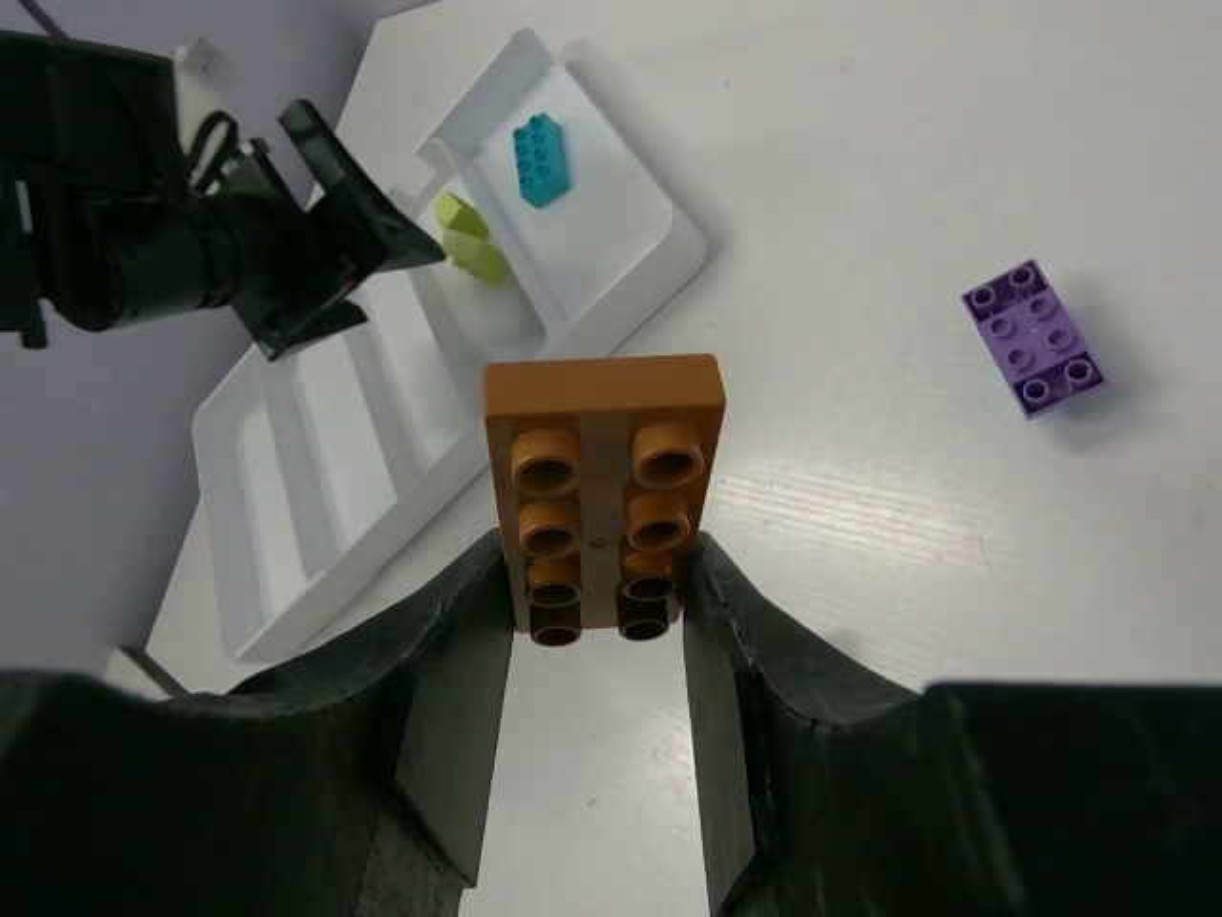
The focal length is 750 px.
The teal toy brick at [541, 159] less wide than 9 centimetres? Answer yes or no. yes
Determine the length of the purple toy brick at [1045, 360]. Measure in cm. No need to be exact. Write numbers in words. six centimetres
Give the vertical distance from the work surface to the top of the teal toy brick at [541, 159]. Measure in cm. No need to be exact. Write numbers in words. two centimetres
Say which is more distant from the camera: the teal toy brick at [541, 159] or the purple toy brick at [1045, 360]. the teal toy brick
